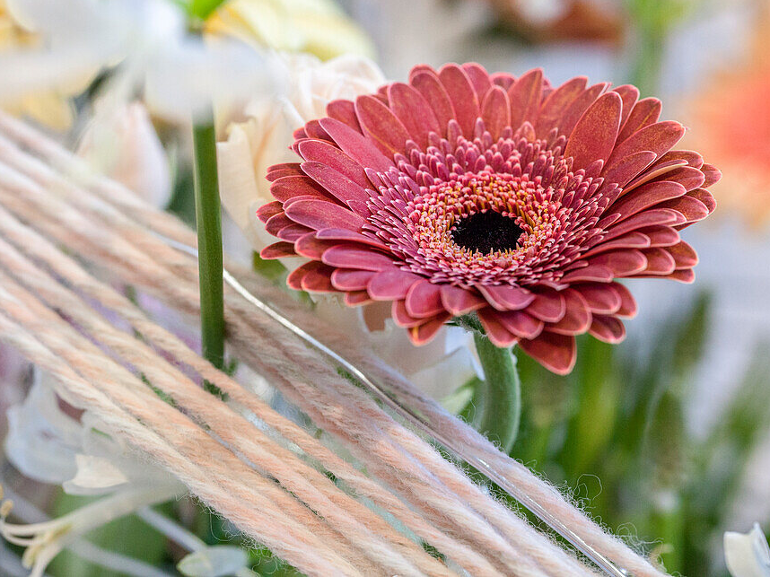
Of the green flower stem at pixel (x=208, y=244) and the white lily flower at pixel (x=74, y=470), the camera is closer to the green flower stem.
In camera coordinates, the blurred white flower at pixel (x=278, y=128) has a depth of 227 mm.
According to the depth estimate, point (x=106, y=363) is 216 mm from the camera.
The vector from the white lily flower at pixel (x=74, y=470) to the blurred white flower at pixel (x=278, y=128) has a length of 96 mm.
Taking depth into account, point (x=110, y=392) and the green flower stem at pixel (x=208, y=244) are 37 mm apart.
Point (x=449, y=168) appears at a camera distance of 218 mm.
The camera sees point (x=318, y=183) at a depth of 202 mm.
